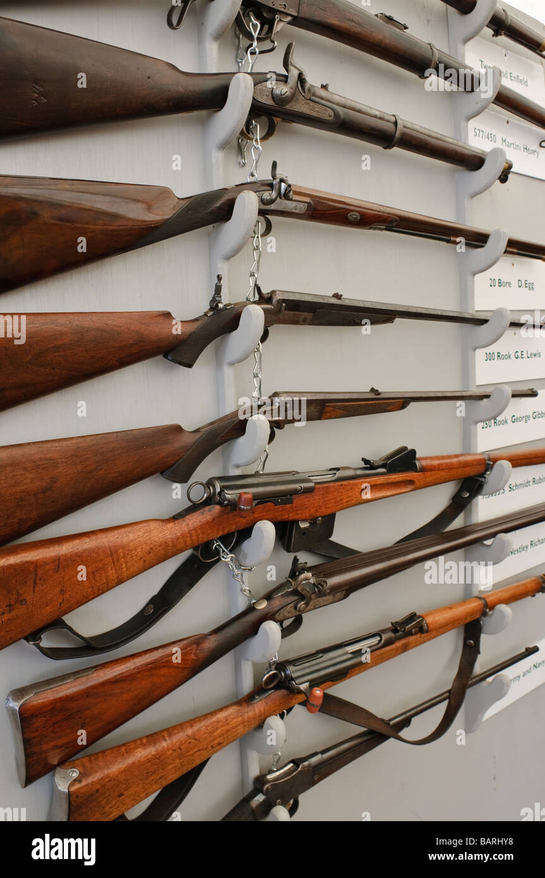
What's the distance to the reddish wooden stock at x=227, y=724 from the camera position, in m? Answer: 1.196 meters
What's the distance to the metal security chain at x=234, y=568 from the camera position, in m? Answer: 1.250 meters
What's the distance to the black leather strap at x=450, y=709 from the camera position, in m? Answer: 1.613 meters
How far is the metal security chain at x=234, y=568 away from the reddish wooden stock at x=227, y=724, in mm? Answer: 240 millimeters
